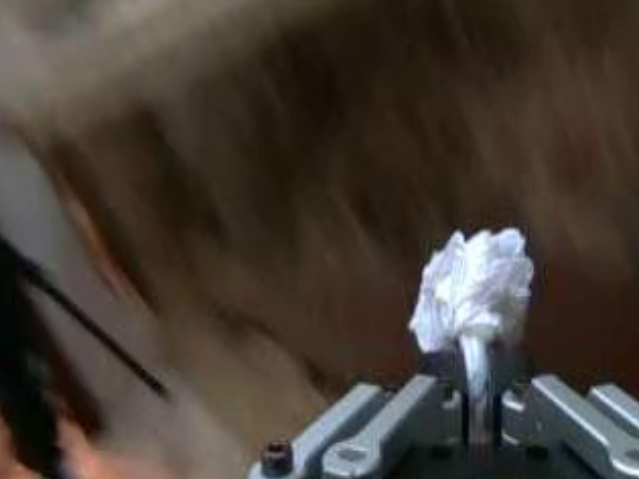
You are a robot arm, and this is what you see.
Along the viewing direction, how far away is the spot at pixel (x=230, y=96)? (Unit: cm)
55.1
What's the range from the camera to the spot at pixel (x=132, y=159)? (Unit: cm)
64.0
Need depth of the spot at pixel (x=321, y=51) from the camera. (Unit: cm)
48.9
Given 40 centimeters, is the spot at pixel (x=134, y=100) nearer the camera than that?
No
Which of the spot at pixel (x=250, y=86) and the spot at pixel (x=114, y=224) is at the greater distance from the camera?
spot at pixel (x=114, y=224)
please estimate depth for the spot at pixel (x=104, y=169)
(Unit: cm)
66.5
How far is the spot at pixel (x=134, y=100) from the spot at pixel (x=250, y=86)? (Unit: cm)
11.6
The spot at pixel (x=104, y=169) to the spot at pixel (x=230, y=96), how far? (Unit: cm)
17.6
